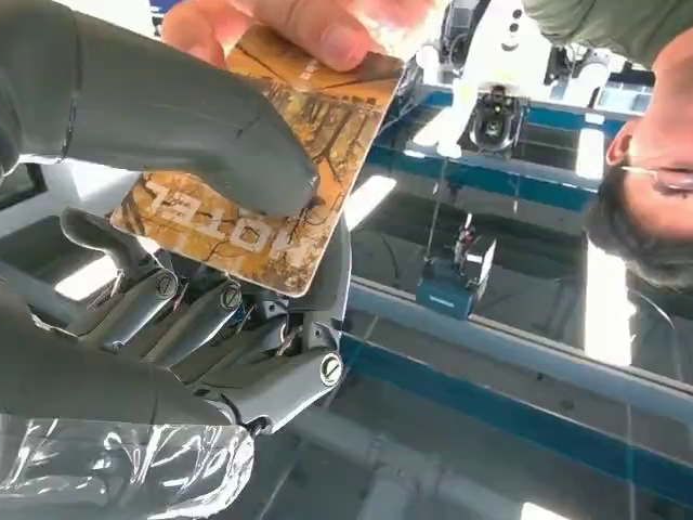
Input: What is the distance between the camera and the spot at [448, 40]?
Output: about 6.9 feet
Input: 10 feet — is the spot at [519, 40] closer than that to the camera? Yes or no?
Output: yes
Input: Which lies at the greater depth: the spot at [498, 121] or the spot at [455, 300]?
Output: the spot at [455, 300]
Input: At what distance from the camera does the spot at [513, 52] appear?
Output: about 6.3 feet
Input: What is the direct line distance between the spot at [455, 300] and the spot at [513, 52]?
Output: about 4.3 feet
